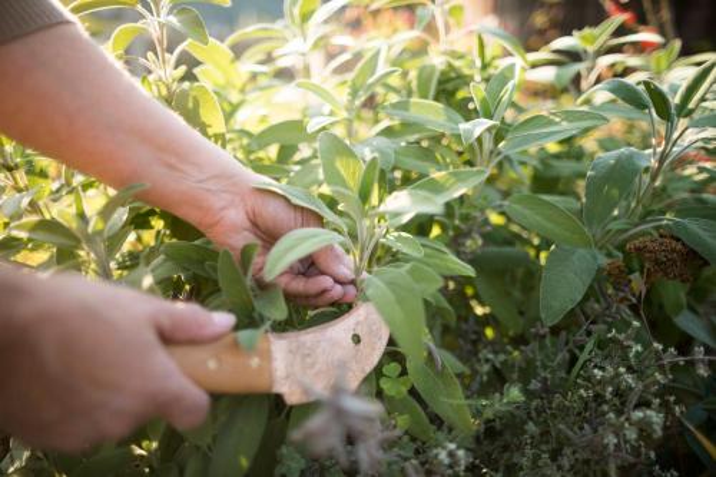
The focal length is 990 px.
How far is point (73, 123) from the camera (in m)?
0.777
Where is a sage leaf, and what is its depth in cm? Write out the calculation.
Position in the image: (549, 129)
Endpoints: (500, 145), (606, 118)
Apparent span = √((606 − 500)² + (145 − 118)²) = 109 px
Real span ≈ 10.0 cm
Distance from the camera = focal length × real span / apparent span = 990 × 10.0 / 109 = 90.8 cm
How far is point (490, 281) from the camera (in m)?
1.002
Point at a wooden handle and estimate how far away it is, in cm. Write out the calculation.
Position in the image: (226, 365)
Endpoints: (172, 357), (271, 371)
Apparent span = √((271 − 172)² + (371 − 357)²) = 100 px
Real span ≈ 7.0 cm
Distance from the camera = focal length × real span / apparent span = 990 × 7.0 / 100 = 69.3 cm
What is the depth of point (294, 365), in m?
0.712
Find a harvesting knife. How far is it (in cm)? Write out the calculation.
Position in the image: (292, 358)
Endpoints: (186, 373), (387, 341)
Apparent span = √((387 − 186)² + (373 − 341)²) = 204 px
Real span ≈ 14.6 cm
Distance from the camera = focal length × real span / apparent span = 990 × 14.6 / 204 = 70.9 cm
